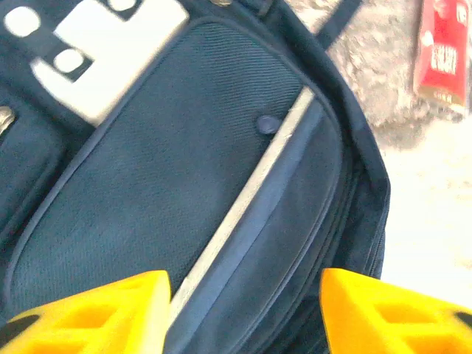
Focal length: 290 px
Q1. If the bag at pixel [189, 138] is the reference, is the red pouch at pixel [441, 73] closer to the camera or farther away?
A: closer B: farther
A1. B

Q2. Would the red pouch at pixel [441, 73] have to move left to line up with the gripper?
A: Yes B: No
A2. A

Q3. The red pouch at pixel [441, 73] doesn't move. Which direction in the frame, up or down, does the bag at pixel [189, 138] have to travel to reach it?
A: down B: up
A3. B

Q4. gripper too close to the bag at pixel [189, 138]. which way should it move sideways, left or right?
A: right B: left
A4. A

